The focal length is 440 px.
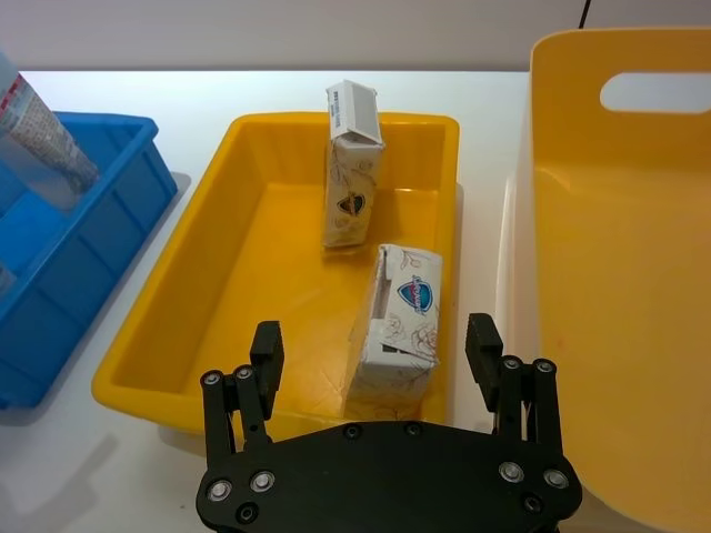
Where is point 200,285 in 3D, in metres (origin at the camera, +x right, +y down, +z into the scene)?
(-0.107, 0.014, 0.299)

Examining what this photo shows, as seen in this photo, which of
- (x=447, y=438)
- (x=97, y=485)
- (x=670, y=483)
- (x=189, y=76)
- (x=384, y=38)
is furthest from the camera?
(x=189, y=76)

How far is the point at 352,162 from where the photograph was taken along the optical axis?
10.65 inches

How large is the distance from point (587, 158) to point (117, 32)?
0.532 m

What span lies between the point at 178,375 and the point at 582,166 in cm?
35.2

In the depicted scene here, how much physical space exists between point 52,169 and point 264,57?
278 millimetres

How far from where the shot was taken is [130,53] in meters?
0.533

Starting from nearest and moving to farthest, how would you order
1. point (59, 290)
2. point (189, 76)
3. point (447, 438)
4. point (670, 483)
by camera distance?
1. point (447, 438)
2. point (670, 483)
3. point (59, 290)
4. point (189, 76)

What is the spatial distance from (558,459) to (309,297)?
23.0 centimetres

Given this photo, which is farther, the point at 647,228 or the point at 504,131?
the point at 504,131

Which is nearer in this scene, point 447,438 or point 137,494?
point 447,438

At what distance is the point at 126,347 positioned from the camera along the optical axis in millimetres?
233

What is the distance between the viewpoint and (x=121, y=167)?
0.325 meters

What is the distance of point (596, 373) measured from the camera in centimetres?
27.3

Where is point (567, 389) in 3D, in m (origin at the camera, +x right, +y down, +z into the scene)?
(0.130, 0.077, 0.270)

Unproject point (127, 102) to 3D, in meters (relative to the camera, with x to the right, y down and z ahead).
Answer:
(-0.267, -0.190, 0.503)

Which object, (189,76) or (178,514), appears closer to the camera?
(178,514)

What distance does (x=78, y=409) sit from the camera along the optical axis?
0.293 meters

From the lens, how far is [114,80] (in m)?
0.533

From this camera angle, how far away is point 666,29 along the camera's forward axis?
0.920 ft

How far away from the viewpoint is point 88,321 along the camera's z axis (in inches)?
12.86

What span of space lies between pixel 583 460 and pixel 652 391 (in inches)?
2.55

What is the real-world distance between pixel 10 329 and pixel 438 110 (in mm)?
399
